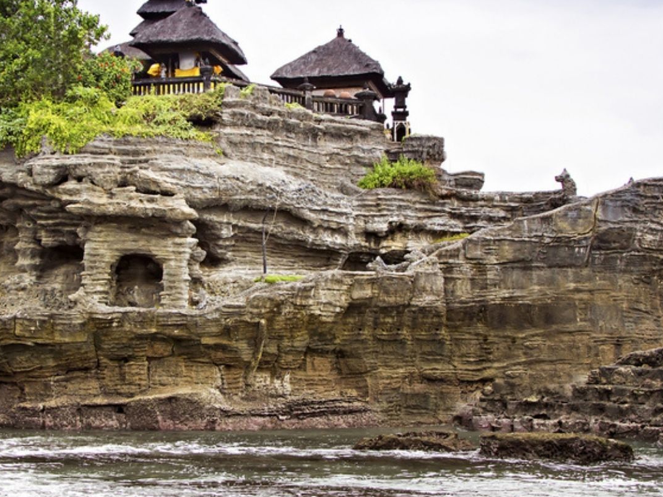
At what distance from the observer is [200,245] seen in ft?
90.3

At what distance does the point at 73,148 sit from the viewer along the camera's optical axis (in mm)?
25981

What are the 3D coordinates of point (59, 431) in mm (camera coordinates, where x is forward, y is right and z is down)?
(21712, -5862, 3951)

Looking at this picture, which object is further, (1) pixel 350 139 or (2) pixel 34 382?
(1) pixel 350 139

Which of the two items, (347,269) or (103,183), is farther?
(347,269)

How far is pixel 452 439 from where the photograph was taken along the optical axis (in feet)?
62.1

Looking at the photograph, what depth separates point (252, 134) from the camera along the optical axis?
29.2 m

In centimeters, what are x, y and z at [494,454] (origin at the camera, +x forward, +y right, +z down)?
(1760, 275, 348)

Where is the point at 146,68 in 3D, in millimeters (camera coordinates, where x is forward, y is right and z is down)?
(37554, -6874, -6702)

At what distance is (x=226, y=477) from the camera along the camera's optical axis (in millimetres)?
14474

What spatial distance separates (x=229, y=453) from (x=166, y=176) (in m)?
10.3

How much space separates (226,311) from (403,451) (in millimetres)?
5812

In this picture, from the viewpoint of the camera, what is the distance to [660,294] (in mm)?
25670

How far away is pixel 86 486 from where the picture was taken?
1343 centimetres

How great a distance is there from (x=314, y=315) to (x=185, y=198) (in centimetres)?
540

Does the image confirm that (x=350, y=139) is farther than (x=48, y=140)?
Yes

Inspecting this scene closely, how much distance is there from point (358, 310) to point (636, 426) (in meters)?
6.40

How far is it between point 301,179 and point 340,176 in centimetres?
177

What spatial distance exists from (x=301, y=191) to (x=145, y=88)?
6.71 m

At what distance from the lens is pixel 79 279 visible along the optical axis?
27.0 metres

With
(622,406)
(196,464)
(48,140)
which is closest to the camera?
(196,464)

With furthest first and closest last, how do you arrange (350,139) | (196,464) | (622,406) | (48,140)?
1. (350,139)
2. (48,140)
3. (622,406)
4. (196,464)

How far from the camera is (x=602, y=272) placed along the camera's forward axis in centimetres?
2491
